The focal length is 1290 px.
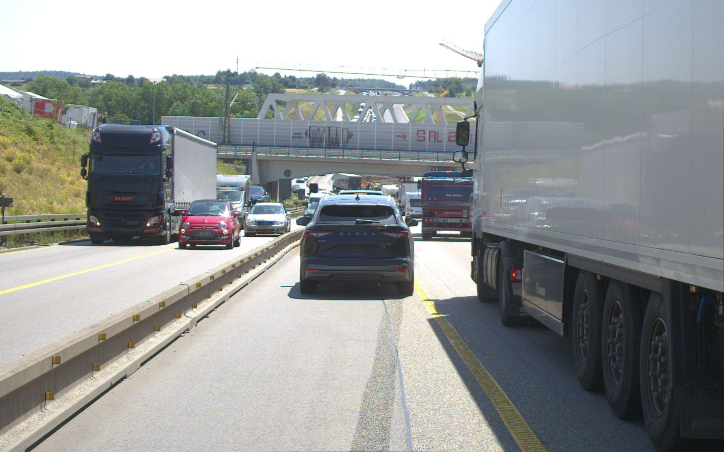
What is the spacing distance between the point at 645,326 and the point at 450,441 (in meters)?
1.66

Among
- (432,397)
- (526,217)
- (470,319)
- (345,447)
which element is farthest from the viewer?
(470,319)

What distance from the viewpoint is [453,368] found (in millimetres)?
11829

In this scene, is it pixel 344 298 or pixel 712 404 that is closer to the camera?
pixel 712 404

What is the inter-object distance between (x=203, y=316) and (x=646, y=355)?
770 cm

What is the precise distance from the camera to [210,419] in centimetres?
899

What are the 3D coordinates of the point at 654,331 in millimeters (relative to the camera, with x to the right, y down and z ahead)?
(1862, 690, 8167)

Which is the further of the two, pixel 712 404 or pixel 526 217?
pixel 526 217

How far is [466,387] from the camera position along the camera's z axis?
10.6 meters

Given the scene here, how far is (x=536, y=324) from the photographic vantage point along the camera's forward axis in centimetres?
1505

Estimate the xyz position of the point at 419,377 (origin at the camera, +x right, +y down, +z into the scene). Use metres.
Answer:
(0.52, 1.34, 11.14)

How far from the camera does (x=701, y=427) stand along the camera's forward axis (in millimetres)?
7232

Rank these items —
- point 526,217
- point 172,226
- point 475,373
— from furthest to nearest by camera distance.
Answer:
point 172,226 > point 526,217 > point 475,373

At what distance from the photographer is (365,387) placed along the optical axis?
10572 mm

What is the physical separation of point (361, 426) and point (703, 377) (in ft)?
8.31

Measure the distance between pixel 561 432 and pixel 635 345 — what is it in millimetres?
830

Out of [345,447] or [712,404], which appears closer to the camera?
[712,404]

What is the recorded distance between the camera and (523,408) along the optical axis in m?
9.61

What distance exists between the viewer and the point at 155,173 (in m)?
42.3

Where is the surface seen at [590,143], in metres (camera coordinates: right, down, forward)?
(1.80, -0.61, 10.09)

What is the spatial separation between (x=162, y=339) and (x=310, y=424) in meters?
4.18

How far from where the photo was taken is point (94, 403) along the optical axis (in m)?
9.08

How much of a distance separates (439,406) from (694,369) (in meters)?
2.90
